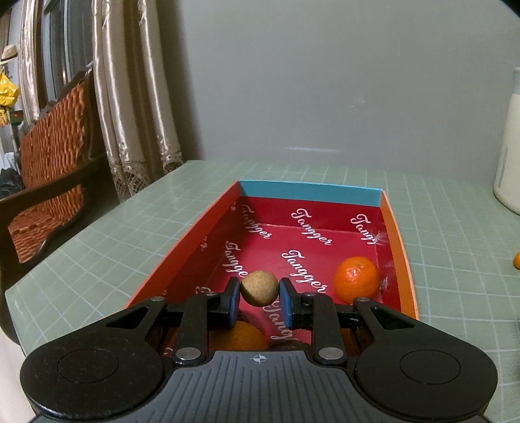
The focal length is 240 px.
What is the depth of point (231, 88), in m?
0.538
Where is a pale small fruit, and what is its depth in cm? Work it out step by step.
Location: (259, 287)
Edge pixels: (259, 270), (259, 306)
Span in pixels = 306 - 270 = 36 px
Real span ≈ 2.2 cm
Depth = focal length × real span / span in pixels = 240 × 2.2 / 36 = 14.7 cm
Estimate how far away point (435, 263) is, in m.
0.217
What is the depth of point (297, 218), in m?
0.293
